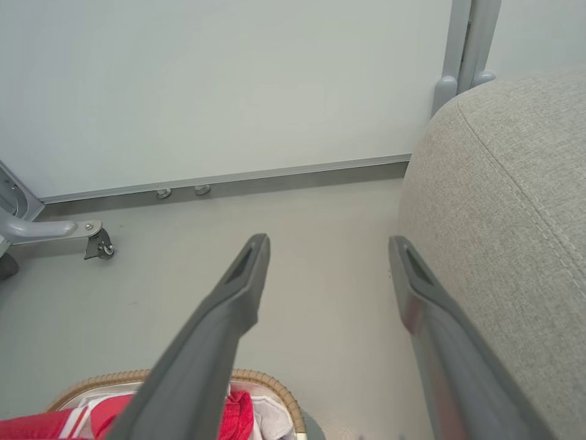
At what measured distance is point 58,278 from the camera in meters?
0.656

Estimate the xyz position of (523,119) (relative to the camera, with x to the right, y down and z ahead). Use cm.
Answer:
(17.3, -7.6, 20.9)

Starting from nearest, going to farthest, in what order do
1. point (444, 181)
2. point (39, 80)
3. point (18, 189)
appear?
point (444, 181) < point (39, 80) < point (18, 189)

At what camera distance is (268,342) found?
0.473 meters

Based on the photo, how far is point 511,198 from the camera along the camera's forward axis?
7.20 inches

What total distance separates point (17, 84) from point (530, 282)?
80.3 cm

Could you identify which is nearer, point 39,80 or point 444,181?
point 444,181

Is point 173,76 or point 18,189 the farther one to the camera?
point 18,189

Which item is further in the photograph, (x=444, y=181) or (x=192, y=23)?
(x=192, y=23)

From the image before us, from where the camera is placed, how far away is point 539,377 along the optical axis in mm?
139

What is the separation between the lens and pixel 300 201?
26.55 inches

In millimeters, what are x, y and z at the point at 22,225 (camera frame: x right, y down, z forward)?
(-563, 11, 651)

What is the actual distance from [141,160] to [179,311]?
336 mm

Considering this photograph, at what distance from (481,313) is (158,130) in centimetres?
62.3

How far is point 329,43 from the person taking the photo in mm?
484

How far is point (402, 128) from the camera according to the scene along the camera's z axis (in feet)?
1.855

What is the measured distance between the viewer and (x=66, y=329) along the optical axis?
561 millimetres

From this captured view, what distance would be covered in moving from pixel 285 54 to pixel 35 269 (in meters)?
0.705

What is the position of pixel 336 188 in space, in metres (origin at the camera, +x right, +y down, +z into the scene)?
(0.099, -0.072, 0.681)

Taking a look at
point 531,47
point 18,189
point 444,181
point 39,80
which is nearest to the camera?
point 444,181

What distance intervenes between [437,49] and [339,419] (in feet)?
1.874

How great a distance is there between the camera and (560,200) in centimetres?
16.0

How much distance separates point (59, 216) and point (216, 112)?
558mm
